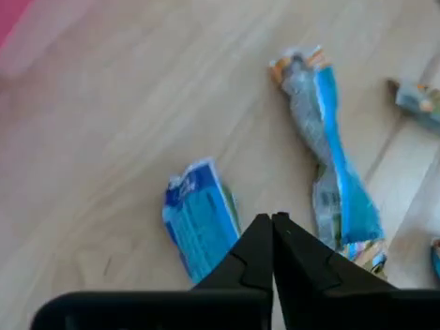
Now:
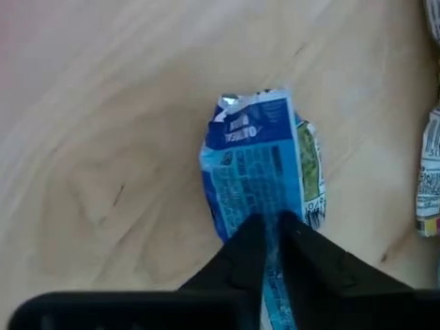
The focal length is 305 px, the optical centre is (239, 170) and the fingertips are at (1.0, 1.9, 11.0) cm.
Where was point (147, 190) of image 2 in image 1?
[127, 260]
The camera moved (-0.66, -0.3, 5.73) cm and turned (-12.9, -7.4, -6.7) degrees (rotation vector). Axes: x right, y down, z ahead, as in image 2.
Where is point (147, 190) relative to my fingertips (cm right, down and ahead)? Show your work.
Match in image 1: (127, 260)
Lens distortion: small, but the parallax is too slight for a reliable depth
Estimated depth ≈ 10.3 cm
Right of the camera = (x - centre x) * depth / focal length = (147 - 239) * 10.3 / 305 = -3.1 cm
Down from the camera = (y - centre y) * depth / focal length = (190 - 170) * 10.3 / 305 = 0.7 cm
Offset = (right, down, depth) - fingertips = (-3.1, 0.7, 10.3) - (1.0, 1.9, 11.0) = (-4.1, -1.2, -0.7) cm
Between the fingers? maybe
